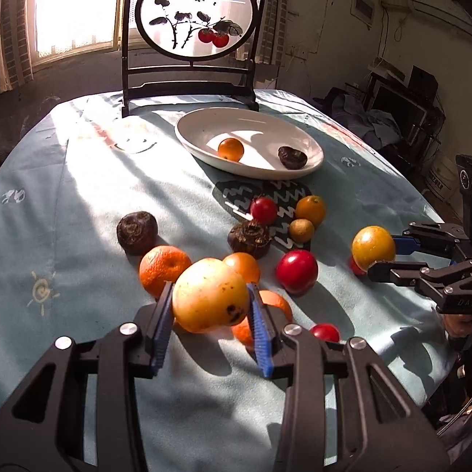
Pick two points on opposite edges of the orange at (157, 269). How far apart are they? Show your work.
True size ≈ 4.1 cm
Edge pixels: (142, 285), (179, 249)
Size in pixels = √((179 − 142)² + (285 − 249)²) = 52 px
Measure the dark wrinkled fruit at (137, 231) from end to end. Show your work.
True size ≈ 4.3 cm
Edge pixels: (137, 211), (137, 255)
Size in pixels = 255 − 211 = 44 px
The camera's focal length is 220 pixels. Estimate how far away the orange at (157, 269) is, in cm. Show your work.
Depth = focal length × true size / size in pixels = 220 × 4.1 / 52 = 17.3 cm
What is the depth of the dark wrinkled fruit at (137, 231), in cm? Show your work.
Depth = focal length × true size / size in pixels = 220 × 4.3 / 44 = 21.5 cm
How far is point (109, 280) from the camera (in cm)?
18.3
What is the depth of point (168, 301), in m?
0.099
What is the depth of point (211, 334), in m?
0.162
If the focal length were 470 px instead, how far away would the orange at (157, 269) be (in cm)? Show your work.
Depth = focal length × true size / size in pixels = 470 × 4.1 / 52 = 37.1 cm
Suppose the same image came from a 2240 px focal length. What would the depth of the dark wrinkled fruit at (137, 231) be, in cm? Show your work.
Depth = focal length × true size / size in pixels = 2240 × 4.3 / 44 = 218.9 cm
